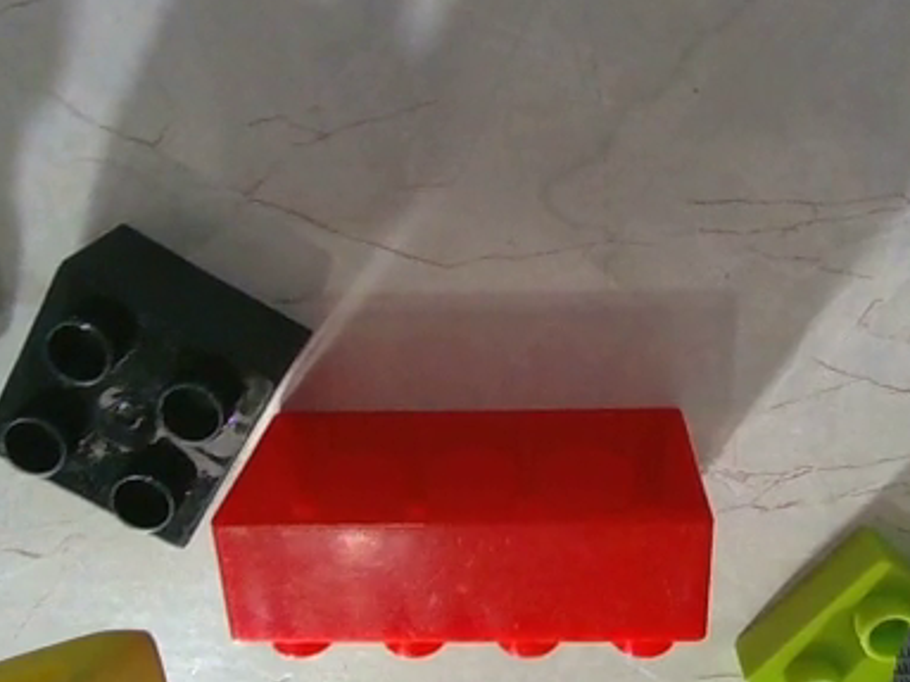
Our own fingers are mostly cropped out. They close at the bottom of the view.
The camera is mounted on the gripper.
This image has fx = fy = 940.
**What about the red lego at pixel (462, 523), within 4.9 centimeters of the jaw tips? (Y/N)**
Y

